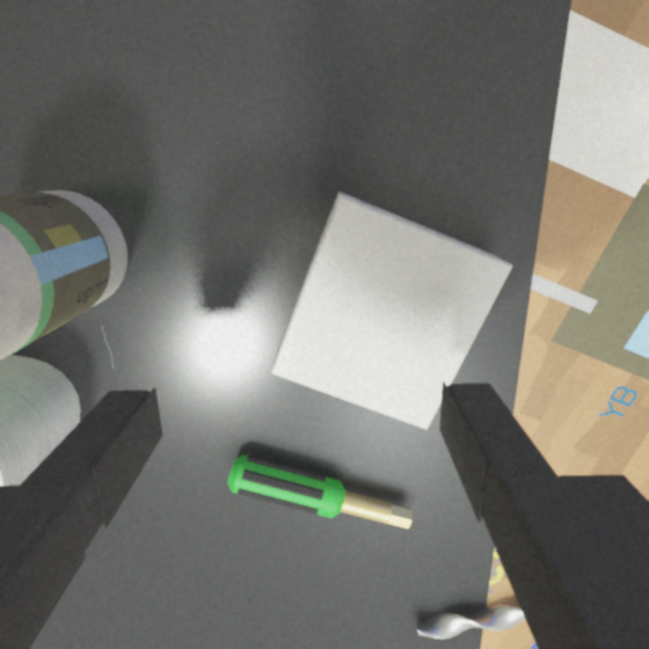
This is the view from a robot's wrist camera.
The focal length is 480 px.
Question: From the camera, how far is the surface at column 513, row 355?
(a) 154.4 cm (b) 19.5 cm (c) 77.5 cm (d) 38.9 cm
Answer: (b) 19.5 cm

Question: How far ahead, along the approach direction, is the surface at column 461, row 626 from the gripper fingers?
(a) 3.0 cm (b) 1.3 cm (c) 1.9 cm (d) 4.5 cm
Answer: (d) 4.5 cm

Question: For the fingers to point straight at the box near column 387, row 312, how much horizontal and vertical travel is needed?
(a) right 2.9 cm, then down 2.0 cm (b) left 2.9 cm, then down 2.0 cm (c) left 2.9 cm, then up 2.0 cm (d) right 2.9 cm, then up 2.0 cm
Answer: (d) right 2.9 cm, then up 2.0 cm

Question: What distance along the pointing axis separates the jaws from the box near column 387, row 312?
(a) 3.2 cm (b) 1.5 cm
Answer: (a) 3.2 cm

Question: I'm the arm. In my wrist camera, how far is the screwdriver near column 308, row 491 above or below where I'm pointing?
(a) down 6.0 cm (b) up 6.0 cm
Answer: (a) down 6.0 cm

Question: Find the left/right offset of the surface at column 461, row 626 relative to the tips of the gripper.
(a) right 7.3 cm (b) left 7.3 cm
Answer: (a) right 7.3 cm

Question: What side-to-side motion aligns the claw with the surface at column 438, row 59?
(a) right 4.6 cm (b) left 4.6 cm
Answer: (a) right 4.6 cm

